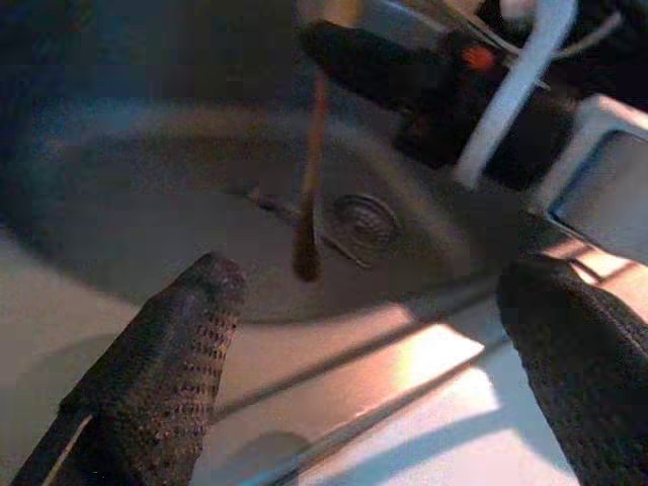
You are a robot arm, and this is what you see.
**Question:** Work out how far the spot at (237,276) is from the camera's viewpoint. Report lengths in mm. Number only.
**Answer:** 97

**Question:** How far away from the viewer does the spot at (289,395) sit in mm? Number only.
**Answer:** 115

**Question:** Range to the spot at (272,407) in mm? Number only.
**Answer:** 112

